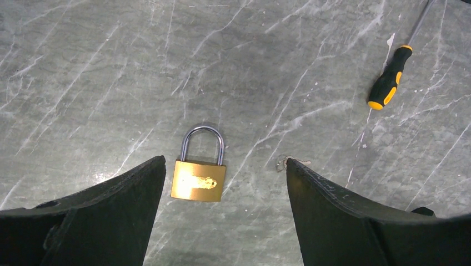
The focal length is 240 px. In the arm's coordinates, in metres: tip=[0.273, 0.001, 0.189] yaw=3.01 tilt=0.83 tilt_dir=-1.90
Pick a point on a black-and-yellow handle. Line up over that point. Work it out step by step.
Black-and-yellow handle: at (385, 87)
Where the gripper would land: (203, 137)
Gap right in the image: about 0.253 m
Gap up in the image: about 0.072 m
Image right, in the arm's axes = (cos(yaw), sin(yaw)) = (cos(3.01), sin(3.01)) = (-0.991, 0.131)
Image up, in the arm's axes = (-sin(yaw), cos(yaw)) = (-0.131, -0.991)
Move = gap right * image right + gap up * image up = 0.253 * (-0.991, 0.131) + 0.072 * (-0.131, -0.991) = (-0.260, -0.038) m
New position = tip + move = (0.273, 0.001) + (-0.260, -0.038) = (0.013, -0.037) m
Length of the move = sqrt((-0.260)^2 + (-0.038)^2) = 0.263 m
Lined up before moving (within 0.02 m)? 0.263 >= 0.02, so no
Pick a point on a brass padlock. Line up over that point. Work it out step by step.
Brass padlock: at (198, 177)
Where the gripper would land: (203, 137)
Gap right in the image: about -0.006 m
Gap up in the image: about -0.051 m
Image right, in the arm's axes = (cos(yaw), sin(yaw)) = (cos(3.01), sin(3.01)) = (-0.991, 0.131)
Image up, in the arm's axes = (-sin(yaw), cos(yaw)) = (-0.131, -0.991)
Move = gap right * image right + gap up * image up = -0.006 * (-0.991, 0.131) + (-0.051) * (-0.131, -0.991) = (0.013, 0.050) m
New position = tip + move = (0.273, 0.001) + (0.013, 0.050) = (0.286, 0.051) m
Length of the move = sqrt(0.013^2 + 0.050^2) = 0.052 m
Lined up before moving (within 0.02 m)? 0.052 >= 0.02, so no
